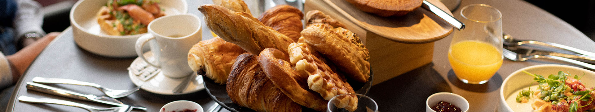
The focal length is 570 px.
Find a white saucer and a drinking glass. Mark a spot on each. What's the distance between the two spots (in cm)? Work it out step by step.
White saucer: pixel (163, 81), depth ~ 98.7 cm
Drinking glass: pixel (477, 44), depth ~ 96.2 cm
Offset across the image ~ 53.9 cm
Depth offset = 98.7 - 96.2 = 2.5 cm
Distance = sqrt(offset across the image**2 + depth offset**2) = sqrt(53.9**2 + 2.5**2) = 54.0 cm
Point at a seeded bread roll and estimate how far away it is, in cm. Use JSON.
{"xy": [340, 49], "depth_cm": 82.0}
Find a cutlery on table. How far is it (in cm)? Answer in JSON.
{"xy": [88, 84], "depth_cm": 96.7}
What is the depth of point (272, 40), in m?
0.825
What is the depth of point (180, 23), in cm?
101.3
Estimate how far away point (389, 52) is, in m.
0.981
